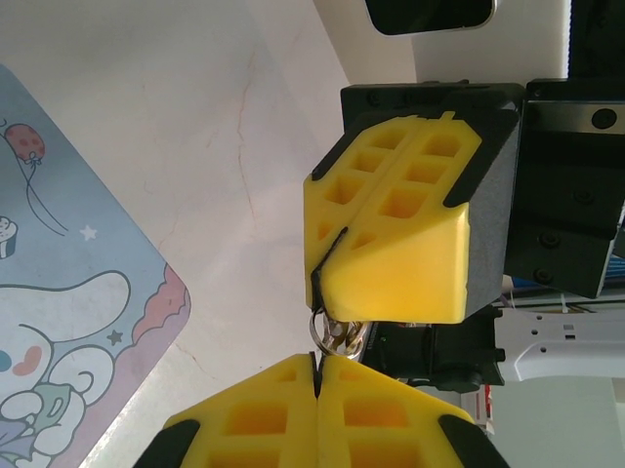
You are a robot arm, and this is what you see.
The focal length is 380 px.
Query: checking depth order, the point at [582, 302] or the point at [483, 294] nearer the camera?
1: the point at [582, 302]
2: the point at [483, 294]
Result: 2
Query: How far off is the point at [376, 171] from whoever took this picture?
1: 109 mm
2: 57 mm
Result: 1
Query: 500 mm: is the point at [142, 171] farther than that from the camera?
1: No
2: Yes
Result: 1
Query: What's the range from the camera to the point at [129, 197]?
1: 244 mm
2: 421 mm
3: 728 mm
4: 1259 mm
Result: 1
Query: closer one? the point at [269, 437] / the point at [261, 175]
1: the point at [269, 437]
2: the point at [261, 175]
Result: 1
